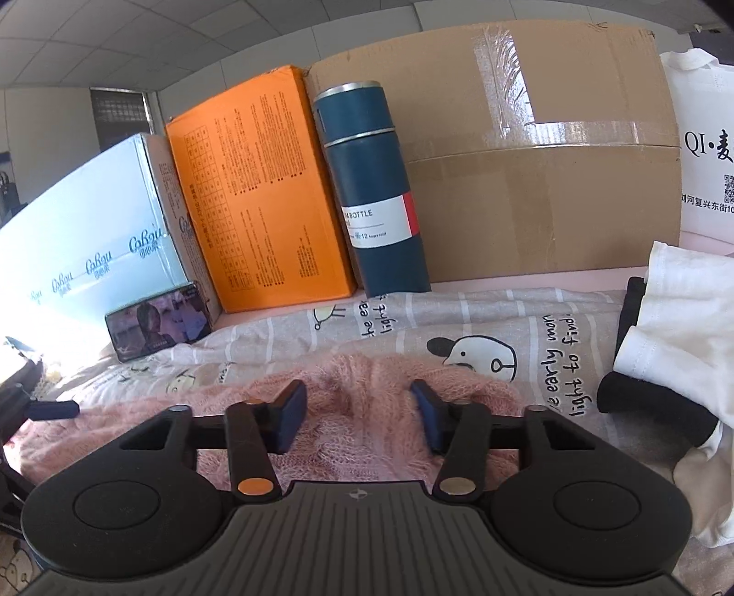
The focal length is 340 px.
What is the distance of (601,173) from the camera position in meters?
0.26

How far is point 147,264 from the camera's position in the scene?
1.217ft

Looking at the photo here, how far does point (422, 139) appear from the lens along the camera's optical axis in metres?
0.31

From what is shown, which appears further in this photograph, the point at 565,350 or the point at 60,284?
the point at 60,284

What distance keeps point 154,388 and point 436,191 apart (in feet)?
1.08

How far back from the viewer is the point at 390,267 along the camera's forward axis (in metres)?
0.30

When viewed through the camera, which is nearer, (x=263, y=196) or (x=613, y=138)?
(x=613, y=138)

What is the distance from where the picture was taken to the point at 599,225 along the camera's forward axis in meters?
0.29

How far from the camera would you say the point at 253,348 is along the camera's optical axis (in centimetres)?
31.6

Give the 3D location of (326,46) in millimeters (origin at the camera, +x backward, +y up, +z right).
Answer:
(-3008, 2883, -316)

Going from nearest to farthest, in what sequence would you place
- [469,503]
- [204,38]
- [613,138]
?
[469,503], [613,138], [204,38]

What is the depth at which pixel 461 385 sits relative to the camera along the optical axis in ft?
0.45

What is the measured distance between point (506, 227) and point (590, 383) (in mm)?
203

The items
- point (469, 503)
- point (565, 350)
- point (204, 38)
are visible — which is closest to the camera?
point (469, 503)

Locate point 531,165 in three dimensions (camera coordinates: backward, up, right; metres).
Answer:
(-0.286, 0.138, 0.174)

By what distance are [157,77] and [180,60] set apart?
0.41 metres

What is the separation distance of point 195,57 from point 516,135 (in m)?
4.11

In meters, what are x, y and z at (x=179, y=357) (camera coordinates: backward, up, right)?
(-0.337, -0.057, -0.191)

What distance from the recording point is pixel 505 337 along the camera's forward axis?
0.680ft

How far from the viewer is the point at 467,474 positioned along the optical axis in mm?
60

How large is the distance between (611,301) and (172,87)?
4818 millimetres

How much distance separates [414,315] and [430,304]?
17 mm
